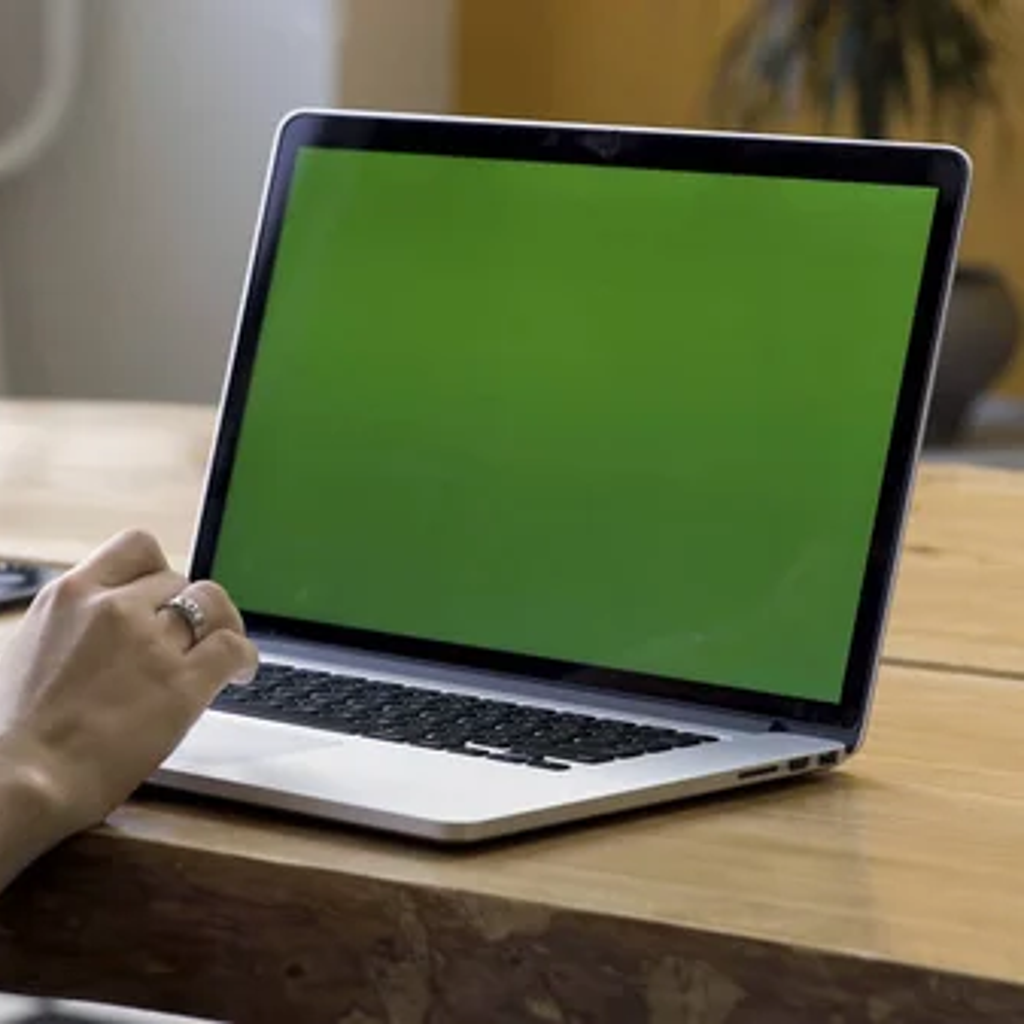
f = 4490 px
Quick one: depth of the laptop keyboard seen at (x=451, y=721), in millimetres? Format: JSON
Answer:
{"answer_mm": 1808}
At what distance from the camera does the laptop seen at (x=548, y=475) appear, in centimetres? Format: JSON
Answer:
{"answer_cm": 188.7}
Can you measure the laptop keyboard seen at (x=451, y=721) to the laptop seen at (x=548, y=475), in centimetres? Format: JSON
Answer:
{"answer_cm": 13.5}
